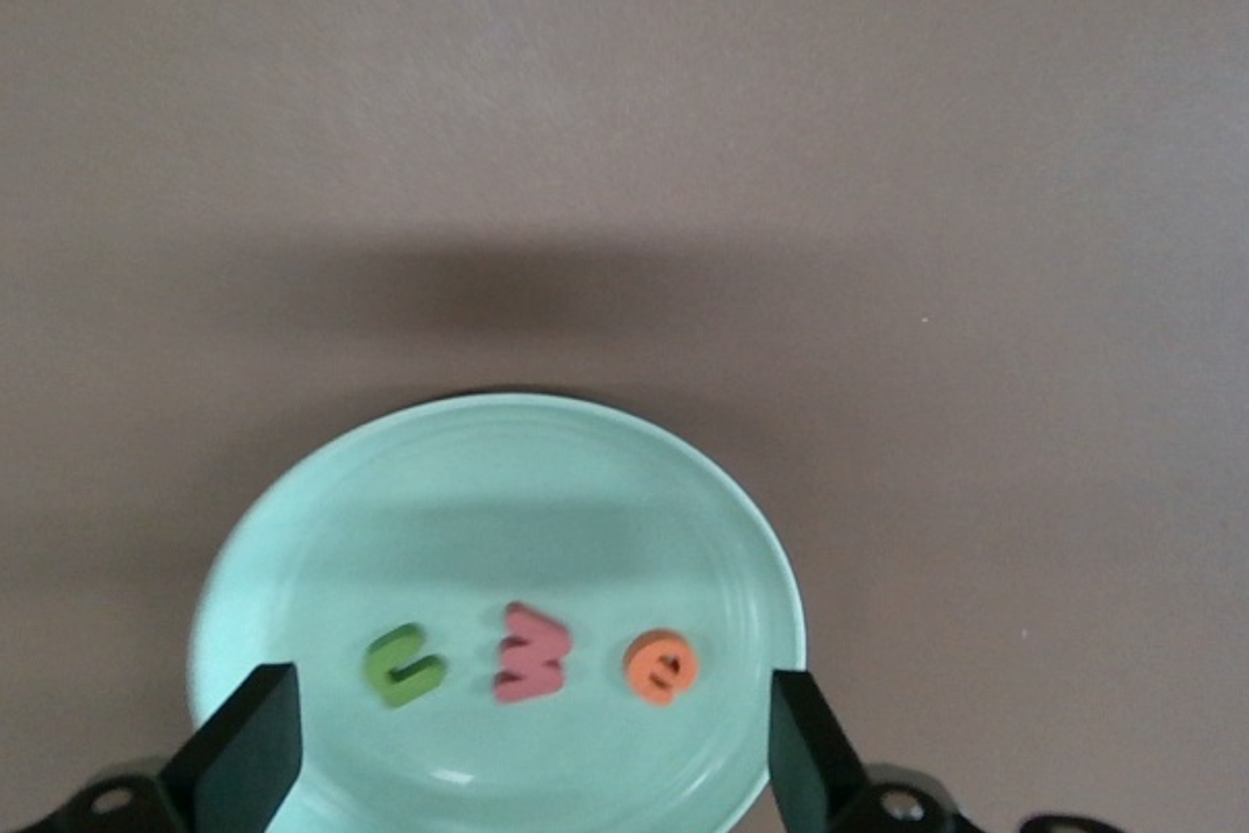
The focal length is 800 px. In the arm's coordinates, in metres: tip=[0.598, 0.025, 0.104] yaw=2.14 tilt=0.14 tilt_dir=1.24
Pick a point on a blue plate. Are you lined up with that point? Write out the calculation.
Blue plate: pixel (450, 510)
Spot straight below the gripper: (531, 503)
Error right in the image ≈ -0.027 m
Error up in the image ≈ -0.001 m
Image right, in the arm's axes = (cos(yaw), sin(yaw)) = (cos(2.14), sin(2.14)) = (-0.539, 0.842)
Image up, in the arm's axes = (-sin(yaw), cos(yaw)) = (-0.842, -0.539)
Move = error right * image right + error up * image up = -0.027 * (-0.539, 0.842) + (-0.001) * (-0.842, -0.539) = (0.015, -0.022) m
Goal = tip + move = (0.598, 0.025) + (0.015, -0.022) = (0.613, 0.003) m
Length of the move = sqrt(0.015^2 + (-0.022)^2) = 0.027 m
Lined up (within 0.02 m)? 0.027 >= 0.02, so no
